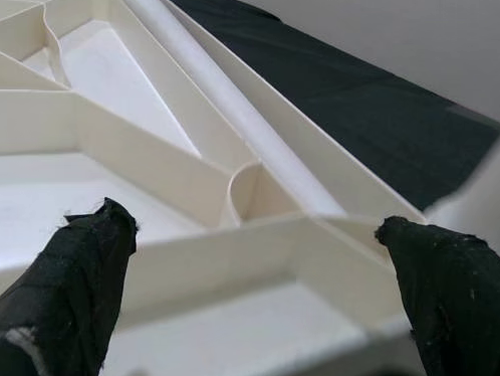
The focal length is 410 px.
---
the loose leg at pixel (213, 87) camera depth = 10.0 inches
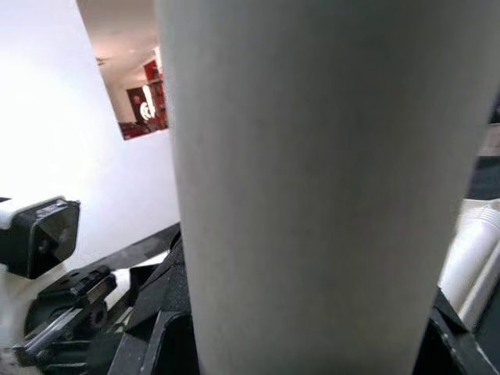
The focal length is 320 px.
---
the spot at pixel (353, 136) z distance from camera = 1.6 inches
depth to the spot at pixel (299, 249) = 1.9 inches
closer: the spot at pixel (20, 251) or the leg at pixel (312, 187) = the leg at pixel (312, 187)
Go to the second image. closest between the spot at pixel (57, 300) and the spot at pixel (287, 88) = the spot at pixel (287, 88)
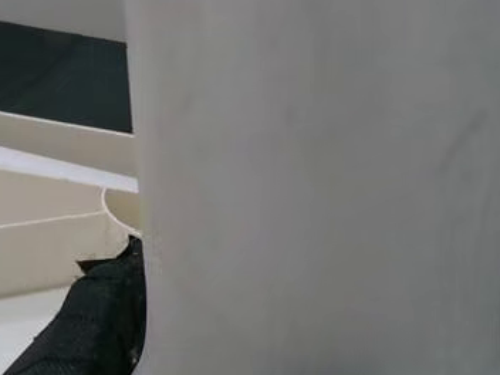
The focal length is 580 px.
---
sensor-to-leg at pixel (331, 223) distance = 2.1 inches
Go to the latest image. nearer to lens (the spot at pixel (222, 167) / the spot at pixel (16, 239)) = the spot at pixel (222, 167)
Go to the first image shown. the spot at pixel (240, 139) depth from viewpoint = 8.8 inches
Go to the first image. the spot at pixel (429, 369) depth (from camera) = 3.3 inches
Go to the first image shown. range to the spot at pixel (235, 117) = 9.2 inches
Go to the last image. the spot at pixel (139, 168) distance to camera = 2.4 inches
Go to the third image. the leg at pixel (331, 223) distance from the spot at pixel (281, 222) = 0.2 inches
